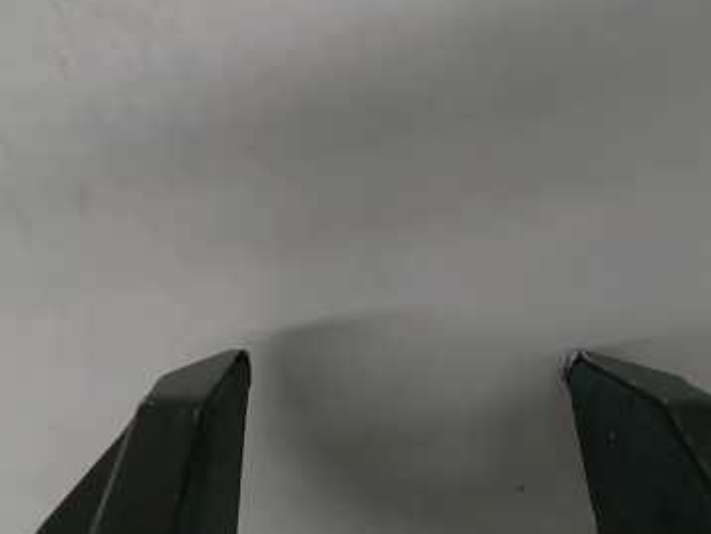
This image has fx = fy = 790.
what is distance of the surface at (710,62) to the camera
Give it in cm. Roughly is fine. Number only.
10
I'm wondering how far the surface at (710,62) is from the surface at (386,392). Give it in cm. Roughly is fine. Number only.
6
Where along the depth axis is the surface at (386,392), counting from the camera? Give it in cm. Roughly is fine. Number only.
10
